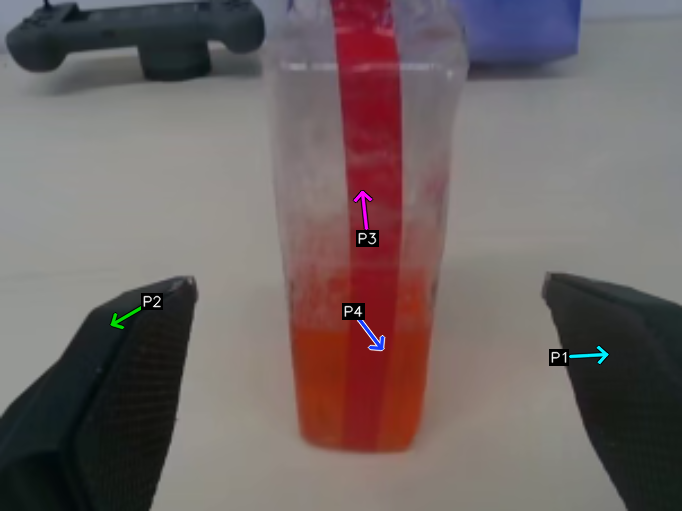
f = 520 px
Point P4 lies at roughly 15 centimeters from the camera.
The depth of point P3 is 12 centimeters.
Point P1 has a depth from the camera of 8 centimeters.
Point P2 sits 7 centimeters from the camera.
